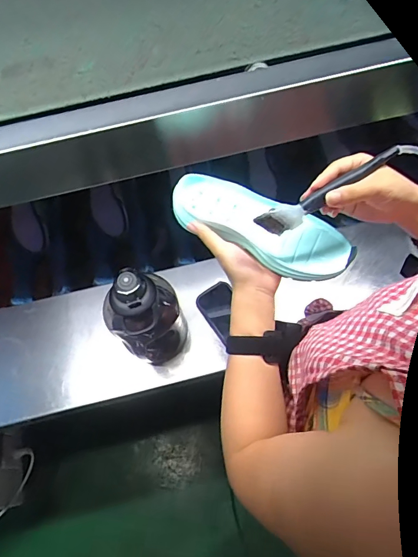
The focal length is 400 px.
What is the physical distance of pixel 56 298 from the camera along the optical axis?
876mm

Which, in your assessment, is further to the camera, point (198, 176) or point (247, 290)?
point (198, 176)

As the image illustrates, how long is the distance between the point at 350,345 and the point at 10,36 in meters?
0.63

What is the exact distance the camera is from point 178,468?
1388 mm

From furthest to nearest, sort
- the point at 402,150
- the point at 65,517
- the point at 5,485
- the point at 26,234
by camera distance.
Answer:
the point at 65,517
the point at 5,485
the point at 26,234
the point at 402,150

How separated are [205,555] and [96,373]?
0.90 m

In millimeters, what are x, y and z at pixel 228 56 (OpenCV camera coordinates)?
(26, -297, 540)

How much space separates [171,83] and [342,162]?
25.0 centimetres

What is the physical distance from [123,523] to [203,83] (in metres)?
1.36

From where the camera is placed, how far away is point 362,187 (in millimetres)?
430

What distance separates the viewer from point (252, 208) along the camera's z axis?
510 millimetres

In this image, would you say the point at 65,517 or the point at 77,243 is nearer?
the point at 77,243

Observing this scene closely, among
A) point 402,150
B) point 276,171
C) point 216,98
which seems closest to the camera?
point 402,150

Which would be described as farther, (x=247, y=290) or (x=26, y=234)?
(x=26, y=234)

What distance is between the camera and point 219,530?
132.2 centimetres

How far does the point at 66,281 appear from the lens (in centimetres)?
102.6

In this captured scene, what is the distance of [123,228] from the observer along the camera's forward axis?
974 mm

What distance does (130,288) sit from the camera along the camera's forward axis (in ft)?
2.06

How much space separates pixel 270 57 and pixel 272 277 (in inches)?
11.49

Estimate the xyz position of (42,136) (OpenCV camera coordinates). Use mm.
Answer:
(-203, -174, 492)

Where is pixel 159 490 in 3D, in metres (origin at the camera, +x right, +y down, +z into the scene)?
(-0.165, 0.714, 1.357)

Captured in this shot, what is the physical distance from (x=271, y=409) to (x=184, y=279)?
461 mm

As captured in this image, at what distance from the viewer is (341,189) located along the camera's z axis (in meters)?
0.42
